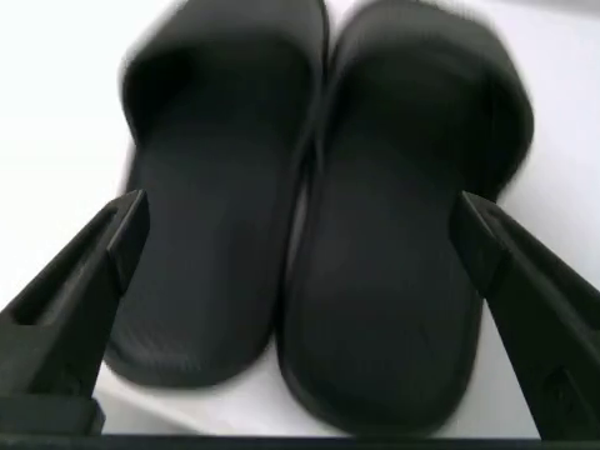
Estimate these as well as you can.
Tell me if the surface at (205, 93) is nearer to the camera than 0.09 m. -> no
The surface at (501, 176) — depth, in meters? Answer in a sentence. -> I'd say 0.193 m.
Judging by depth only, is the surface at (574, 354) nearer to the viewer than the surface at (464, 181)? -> yes
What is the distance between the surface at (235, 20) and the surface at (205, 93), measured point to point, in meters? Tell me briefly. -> Approximately 0.039 m.
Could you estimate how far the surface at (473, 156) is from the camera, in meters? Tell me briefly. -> About 0.199 m from the camera.
